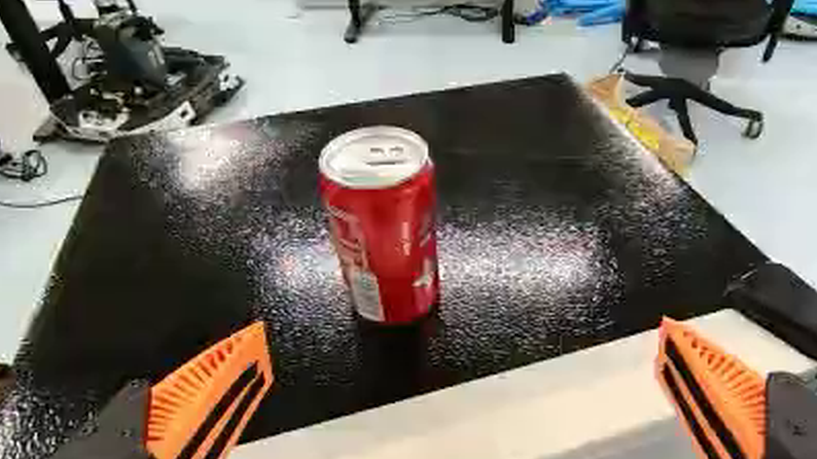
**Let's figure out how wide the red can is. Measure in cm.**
5

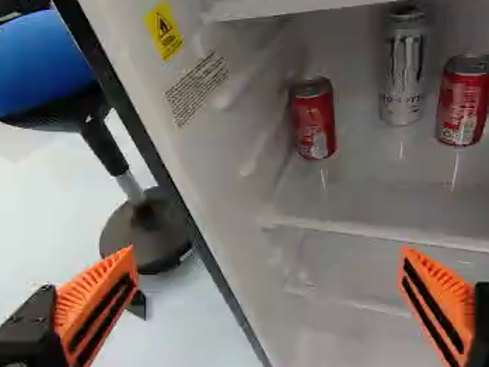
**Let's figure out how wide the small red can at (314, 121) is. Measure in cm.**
6

